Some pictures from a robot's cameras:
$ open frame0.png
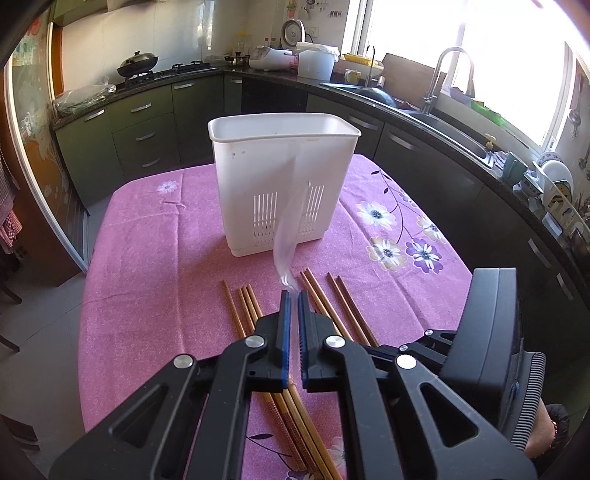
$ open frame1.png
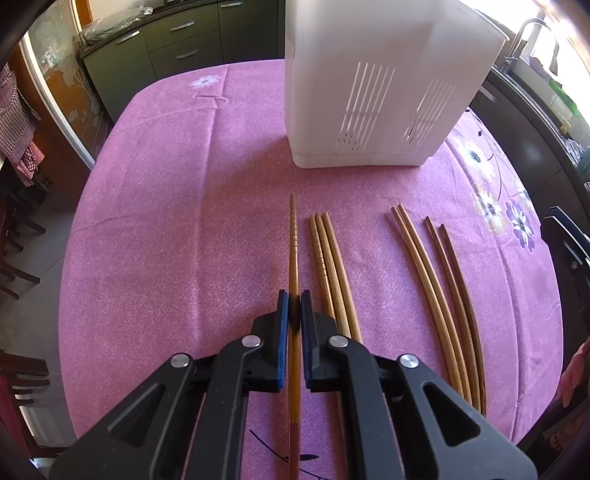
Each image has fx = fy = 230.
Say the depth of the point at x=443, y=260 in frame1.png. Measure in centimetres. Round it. 15
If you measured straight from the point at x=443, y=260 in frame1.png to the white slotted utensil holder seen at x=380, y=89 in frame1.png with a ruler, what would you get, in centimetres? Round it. 13
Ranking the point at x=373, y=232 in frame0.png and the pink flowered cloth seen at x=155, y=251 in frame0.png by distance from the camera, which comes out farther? point at x=373, y=232 in frame0.png
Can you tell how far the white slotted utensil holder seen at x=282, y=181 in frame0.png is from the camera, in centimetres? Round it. 21
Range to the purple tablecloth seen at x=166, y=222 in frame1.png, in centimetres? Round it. 15
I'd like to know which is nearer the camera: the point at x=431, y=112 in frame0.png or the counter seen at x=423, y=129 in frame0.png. counter seen at x=423, y=129 in frame0.png
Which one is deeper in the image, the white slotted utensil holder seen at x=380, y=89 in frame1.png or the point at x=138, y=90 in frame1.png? point at x=138, y=90 in frame1.png
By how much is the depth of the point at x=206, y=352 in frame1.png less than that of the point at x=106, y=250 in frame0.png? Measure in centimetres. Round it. 14
